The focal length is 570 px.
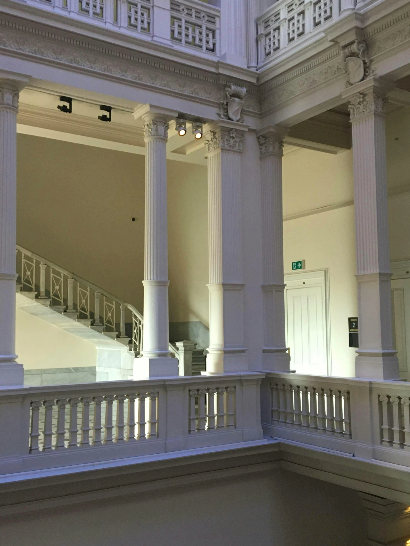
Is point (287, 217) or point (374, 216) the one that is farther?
point (287, 217)

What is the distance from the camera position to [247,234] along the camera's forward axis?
789cm

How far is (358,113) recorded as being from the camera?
21.5ft

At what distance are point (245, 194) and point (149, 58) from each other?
86.1 inches

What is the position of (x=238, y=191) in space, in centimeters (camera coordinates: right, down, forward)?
(46, -111, 779)

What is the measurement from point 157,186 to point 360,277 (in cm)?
274

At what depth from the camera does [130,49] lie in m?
6.96

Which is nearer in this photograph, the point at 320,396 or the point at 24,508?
the point at 24,508

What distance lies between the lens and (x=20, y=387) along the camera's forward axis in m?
5.65

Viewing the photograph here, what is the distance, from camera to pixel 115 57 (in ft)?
22.7

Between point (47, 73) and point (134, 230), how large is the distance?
6886 mm

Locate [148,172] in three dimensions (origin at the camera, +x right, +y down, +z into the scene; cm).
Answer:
(-72, -129, 726)

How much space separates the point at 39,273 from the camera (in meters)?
11.6

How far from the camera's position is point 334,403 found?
7.00 meters

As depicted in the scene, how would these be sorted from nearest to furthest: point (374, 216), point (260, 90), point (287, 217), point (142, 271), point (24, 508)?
1. point (24, 508)
2. point (374, 216)
3. point (260, 90)
4. point (287, 217)
5. point (142, 271)

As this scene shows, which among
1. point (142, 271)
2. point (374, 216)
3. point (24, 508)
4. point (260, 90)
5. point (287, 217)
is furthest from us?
point (142, 271)

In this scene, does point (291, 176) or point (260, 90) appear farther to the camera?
point (291, 176)

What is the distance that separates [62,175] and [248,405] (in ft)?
23.8

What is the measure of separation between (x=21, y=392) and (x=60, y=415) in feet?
1.80

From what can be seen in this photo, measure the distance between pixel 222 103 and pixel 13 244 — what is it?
11.3 ft

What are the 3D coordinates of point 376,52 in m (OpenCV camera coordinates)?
(1.92, -2.48, 6.39)

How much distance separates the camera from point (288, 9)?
7707 mm

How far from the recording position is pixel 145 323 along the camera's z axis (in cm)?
715
